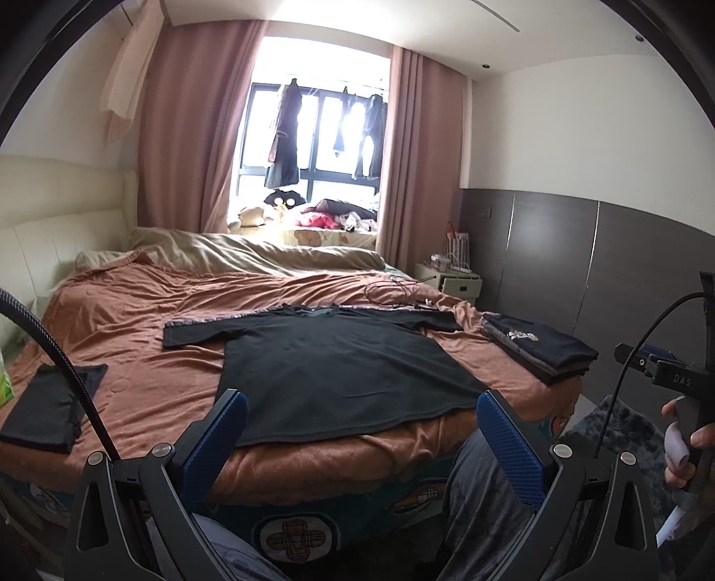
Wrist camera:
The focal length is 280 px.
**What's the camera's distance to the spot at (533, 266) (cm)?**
159.4 centimetres

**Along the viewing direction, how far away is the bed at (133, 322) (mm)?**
668 millimetres

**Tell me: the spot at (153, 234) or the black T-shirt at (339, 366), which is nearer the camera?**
the black T-shirt at (339, 366)

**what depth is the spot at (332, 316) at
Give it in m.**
0.938 metres

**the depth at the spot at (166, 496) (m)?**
0.049 metres

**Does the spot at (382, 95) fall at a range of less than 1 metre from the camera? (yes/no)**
no

